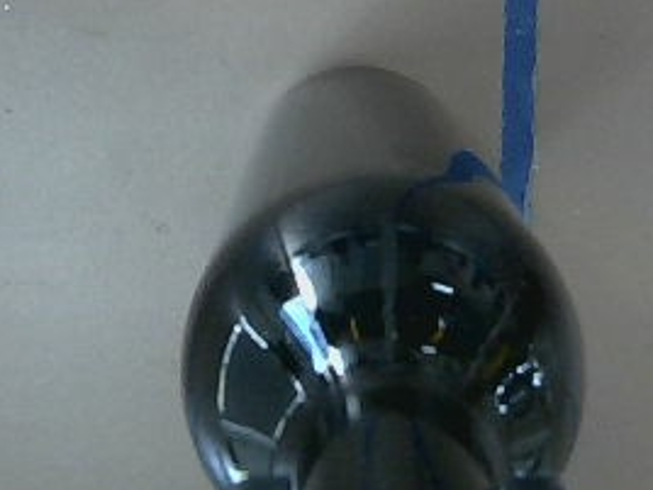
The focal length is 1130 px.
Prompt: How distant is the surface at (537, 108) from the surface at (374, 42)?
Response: 5.4 cm

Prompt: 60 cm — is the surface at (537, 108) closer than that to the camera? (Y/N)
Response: Y

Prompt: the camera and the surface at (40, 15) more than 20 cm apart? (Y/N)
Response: Y

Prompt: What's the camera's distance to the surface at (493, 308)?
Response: 18.9 cm

